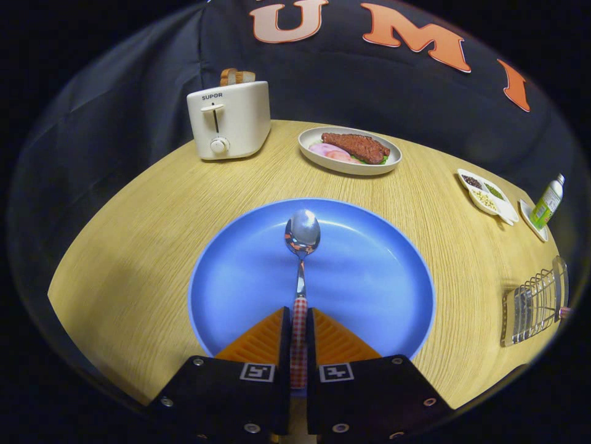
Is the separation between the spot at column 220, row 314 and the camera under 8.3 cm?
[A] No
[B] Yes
[A] No
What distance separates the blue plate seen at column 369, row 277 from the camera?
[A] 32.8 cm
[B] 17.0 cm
[B] 17.0 cm
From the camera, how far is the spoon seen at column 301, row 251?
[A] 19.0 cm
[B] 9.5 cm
[A] 19.0 cm
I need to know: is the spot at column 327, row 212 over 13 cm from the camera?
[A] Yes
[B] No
[A] Yes
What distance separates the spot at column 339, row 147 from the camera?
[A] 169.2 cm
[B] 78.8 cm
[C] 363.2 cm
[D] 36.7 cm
[D] 36.7 cm
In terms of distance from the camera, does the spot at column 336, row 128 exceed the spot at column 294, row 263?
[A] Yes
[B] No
[A] Yes
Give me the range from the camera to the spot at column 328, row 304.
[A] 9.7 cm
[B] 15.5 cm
[B] 15.5 cm
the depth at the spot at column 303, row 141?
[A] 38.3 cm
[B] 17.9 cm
[A] 38.3 cm
